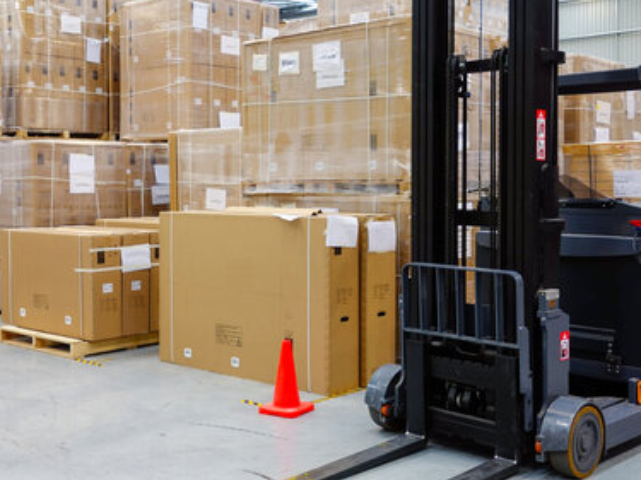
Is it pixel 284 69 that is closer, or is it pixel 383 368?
pixel 383 368

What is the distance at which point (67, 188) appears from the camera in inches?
313

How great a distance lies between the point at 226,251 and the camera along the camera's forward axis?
18.0ft

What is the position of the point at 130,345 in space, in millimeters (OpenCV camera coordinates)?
(-1471, 821, 6564)

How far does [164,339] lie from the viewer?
599 cm

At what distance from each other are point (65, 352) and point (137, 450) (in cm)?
257

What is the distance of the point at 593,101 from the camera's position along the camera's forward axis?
7.08m

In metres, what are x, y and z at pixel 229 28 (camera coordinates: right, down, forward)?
(-0.94, -2.20, 8.70)

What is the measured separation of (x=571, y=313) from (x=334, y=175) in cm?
197

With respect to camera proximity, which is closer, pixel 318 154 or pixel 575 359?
pixel 575 359

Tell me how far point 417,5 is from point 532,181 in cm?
102

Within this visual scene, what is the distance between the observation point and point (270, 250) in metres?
5.22

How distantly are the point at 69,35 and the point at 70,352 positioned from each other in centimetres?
418

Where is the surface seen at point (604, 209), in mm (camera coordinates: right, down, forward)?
(1398, -152, 4140)

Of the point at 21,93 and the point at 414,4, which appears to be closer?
the point at 414,4

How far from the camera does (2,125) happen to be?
924 centimetres

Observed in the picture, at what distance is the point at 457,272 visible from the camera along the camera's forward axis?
3879 millimetres

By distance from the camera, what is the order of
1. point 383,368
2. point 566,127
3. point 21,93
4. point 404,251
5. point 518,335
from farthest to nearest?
point 21,93 > point 566,127 > point 404,251 > point 383,368 > point 518,335

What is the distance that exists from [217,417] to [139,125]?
502cm

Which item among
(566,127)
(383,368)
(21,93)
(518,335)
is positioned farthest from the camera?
(21,93)

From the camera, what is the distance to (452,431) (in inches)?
151

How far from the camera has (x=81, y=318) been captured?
20.5ft

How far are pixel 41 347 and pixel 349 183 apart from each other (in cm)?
284
